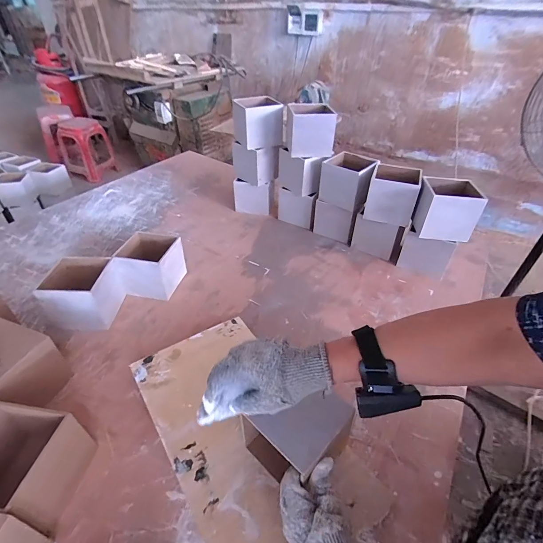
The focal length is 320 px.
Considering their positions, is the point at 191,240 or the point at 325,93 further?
the point at 325,93

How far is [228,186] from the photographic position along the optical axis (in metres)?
1.15

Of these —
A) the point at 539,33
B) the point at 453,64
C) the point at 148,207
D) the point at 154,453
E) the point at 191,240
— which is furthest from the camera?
the point at 453,64

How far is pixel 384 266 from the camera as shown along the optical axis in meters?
0.84

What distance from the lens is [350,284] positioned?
792 millimetres

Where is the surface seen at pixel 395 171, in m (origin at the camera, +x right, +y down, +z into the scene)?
(0.327, -0.262, 0.842)

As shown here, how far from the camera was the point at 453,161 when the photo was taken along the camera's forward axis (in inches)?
90.74

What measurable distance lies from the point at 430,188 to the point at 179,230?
0.69 metres

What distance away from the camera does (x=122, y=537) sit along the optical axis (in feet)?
1.34

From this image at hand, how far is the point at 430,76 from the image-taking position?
211.2cm

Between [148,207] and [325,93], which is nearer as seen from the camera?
[148,207]

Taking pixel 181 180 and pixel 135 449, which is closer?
pixel 135 449

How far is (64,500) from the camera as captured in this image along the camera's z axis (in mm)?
436

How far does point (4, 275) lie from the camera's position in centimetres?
80.4

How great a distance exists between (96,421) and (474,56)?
8.691 ft

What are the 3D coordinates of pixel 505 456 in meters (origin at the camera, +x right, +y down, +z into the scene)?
(0.845, 0.666, 1.154)

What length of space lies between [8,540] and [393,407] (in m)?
0.44

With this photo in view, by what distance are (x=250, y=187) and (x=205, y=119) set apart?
1737mm

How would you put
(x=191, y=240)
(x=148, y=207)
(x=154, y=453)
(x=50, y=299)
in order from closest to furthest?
1. (x=154, y=453)
2. (x=50, y=299)
3. (x=191, y=240)
4. (x=148, y=207)

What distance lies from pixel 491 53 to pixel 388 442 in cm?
243.3

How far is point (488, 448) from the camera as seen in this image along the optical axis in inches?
46.45

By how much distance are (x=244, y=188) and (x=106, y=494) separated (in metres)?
0.82

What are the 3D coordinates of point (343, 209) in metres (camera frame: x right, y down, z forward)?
(0.196, -0.169, 0.872)
